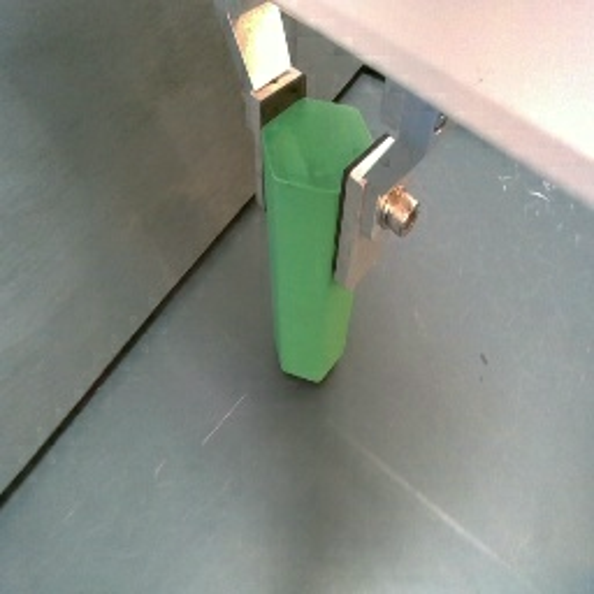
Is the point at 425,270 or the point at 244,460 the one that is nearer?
the point at 244,460

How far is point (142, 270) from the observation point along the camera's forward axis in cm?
22.0

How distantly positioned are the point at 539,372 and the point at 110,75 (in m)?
0.281

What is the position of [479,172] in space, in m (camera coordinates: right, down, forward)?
(0.152, -0.076, 0.289)

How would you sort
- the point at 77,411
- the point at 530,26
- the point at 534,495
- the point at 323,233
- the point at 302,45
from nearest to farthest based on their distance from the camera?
the point at 530,26 < the point at 323,233 < the point at 534,495 < the point at 77,411 < the point at 302,45

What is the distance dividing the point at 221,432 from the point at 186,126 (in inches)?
5.89

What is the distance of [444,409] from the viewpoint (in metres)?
0.200

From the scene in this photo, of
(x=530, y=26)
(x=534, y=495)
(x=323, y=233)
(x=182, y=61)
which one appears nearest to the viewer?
(x=530, y=26)

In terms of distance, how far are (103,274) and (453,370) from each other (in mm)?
206

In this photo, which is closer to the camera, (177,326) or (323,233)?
(323,233)

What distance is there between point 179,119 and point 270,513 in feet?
0.615

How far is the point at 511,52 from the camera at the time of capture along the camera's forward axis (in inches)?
2.44

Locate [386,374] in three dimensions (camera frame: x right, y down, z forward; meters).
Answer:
(0.056, 0.033, 0.210)

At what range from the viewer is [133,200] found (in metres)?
0.217

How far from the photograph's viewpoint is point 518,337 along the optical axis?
0.720 feet

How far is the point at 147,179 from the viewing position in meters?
0.222

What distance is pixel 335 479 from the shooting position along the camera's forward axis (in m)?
0.184

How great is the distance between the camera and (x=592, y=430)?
0.193 meters

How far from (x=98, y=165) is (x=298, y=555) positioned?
0.189 metres

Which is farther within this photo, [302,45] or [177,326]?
[302,45]

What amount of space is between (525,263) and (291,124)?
196mm

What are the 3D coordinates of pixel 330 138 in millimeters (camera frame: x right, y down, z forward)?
(15, -45, 136)

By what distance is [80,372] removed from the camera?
19.8 cm
